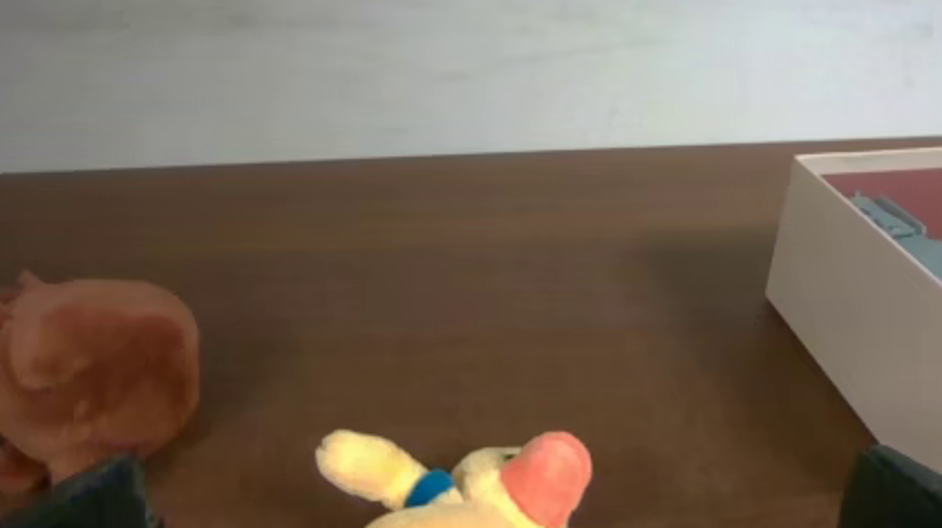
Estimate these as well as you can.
Operator: If the gripper moved sideways into the plush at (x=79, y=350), which side of the gripper, left or right, would trail behind the contact, as the camera sees it?
Robot: right
Operator: After spinning the image half a turn, is the plush on the left-hand side?
Robot: no
